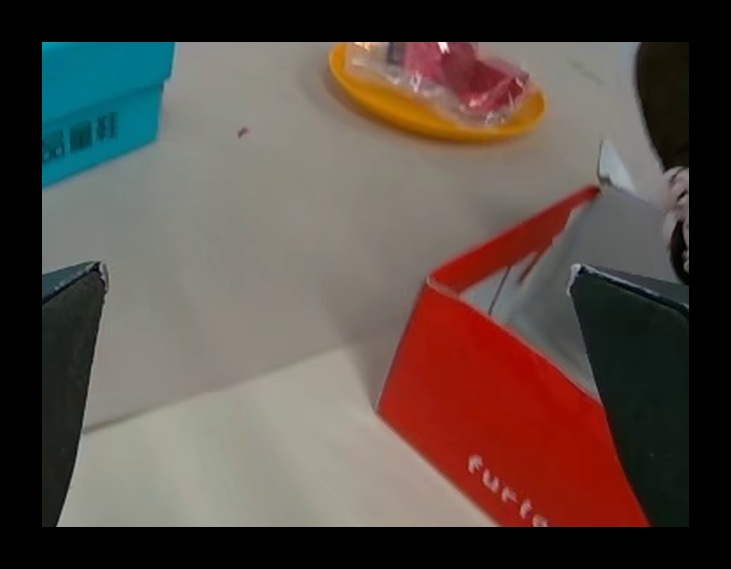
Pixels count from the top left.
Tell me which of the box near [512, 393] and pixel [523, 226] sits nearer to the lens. the box near [512, 393]
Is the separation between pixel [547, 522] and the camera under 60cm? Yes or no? yes
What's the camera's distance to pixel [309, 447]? 29.5cm
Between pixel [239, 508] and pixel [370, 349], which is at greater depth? pixel [370, 349]
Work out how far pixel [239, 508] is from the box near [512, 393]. 11.2cm
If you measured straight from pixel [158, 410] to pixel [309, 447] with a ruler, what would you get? 6.6cm
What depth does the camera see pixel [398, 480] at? 29.5cm
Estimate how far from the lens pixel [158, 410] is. 29.0cm
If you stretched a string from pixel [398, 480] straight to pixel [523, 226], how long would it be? 12.8cm
